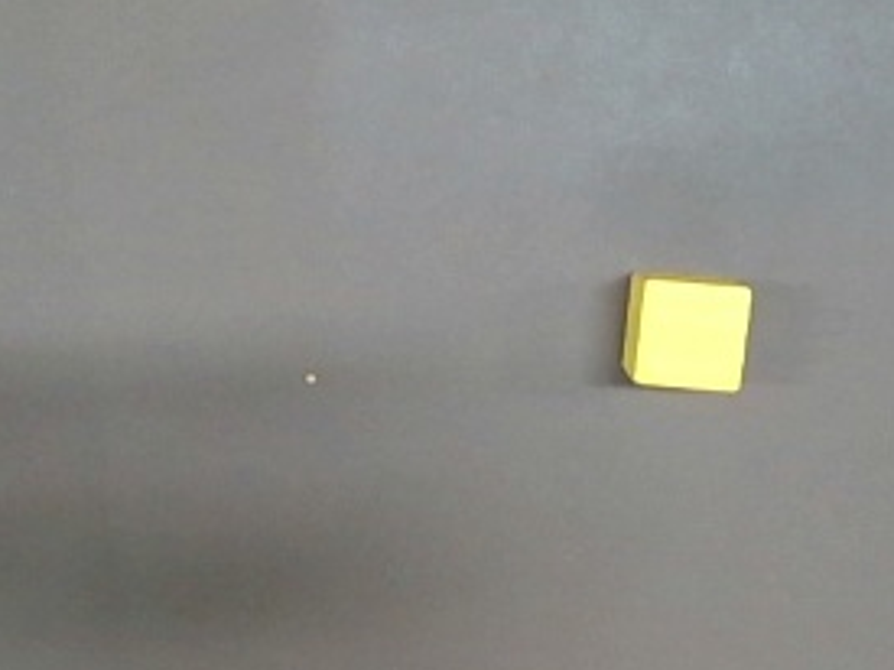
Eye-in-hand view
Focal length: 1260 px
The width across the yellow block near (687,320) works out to 2.1in.
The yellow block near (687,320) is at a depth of 22.8in.
